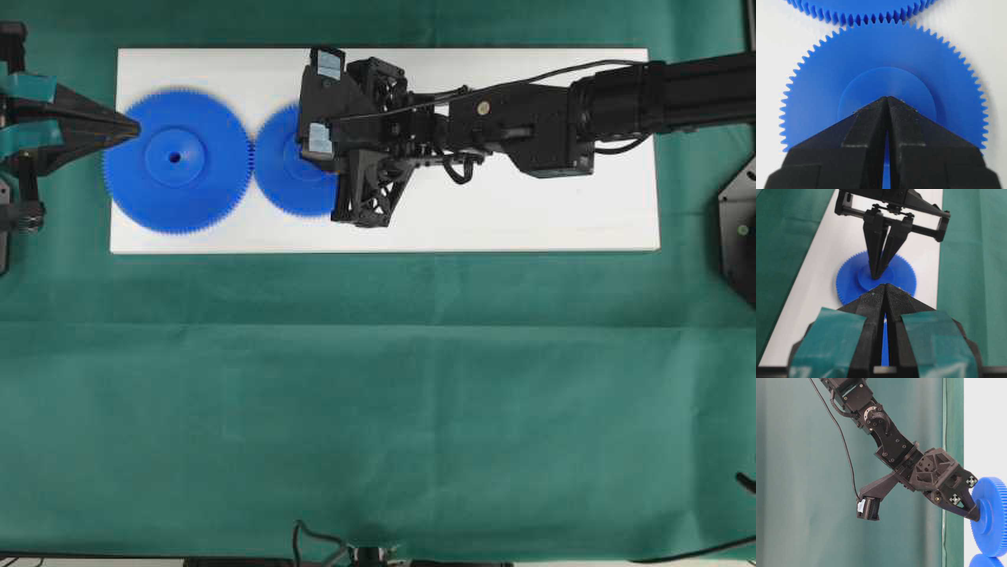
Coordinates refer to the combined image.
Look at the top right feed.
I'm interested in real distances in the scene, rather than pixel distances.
How far does the spot at (778, 30) sit from the spot at (954, 114)?
13.3 centimeters.
In this photo, does the small gear near (881, 77) lie less than 20 centimeters from the point the shot was taken from?
Yes.
depth check: the spot at (976, 9) vs the spot at (792, 102), which is farther
The spot at (976, 9).
How far from the camera would you say the spot at (756, 149) is?
20.5 centimeters.
depth check: the spot at (954, 114) vs the spot at (778, 30), which is farther
The spot at (778, 30).
